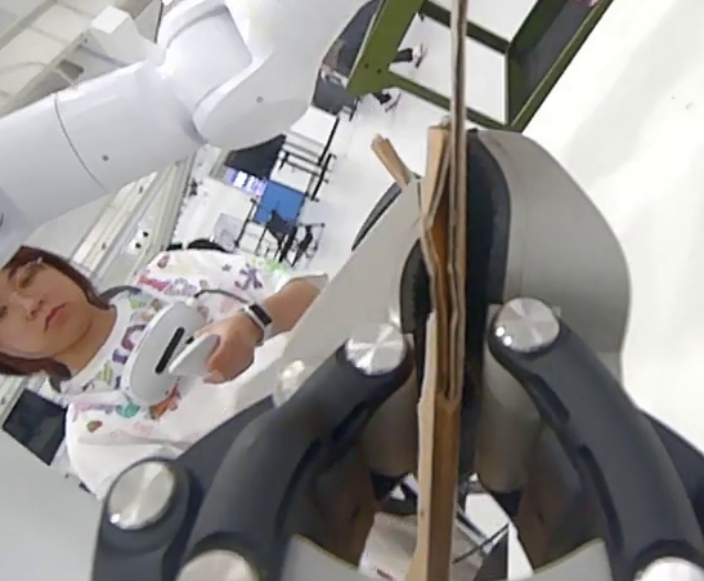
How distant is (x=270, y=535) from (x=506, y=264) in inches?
1.95

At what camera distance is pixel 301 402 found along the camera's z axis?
0.083 m

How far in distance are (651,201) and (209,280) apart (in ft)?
2.607

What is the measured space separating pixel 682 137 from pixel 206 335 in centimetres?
77.6

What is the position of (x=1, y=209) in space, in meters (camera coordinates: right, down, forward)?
(-0.285, -0.069, 0.552)

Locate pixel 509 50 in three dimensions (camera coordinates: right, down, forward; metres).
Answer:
(0.305, -0.476, 1.134)

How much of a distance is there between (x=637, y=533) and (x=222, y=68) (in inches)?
18.27

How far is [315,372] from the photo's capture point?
0.087 m

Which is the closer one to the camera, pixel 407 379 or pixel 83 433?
pixel 407 379

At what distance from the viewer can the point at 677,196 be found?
0.342m

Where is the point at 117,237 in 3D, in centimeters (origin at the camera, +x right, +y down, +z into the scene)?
(-157.4, -38.6, 452.8)

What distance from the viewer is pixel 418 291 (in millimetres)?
100

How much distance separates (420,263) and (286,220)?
185.21 inches

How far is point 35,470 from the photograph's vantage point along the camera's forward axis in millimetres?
495

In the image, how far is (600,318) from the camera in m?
0.090

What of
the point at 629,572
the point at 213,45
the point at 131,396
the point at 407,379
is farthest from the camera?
the point at 131,396

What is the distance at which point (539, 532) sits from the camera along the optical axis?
8.6cm

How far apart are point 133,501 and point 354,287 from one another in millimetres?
40

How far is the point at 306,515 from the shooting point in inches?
3.11

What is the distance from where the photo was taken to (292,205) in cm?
474.0

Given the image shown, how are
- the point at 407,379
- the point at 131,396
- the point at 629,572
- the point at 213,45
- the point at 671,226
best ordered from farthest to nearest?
the point at 131,396 > the point at 213,45 > the point at 671,226 > the point at 407,379 > the point at 629,572

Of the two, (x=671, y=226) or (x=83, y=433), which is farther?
(x=83, y=433)
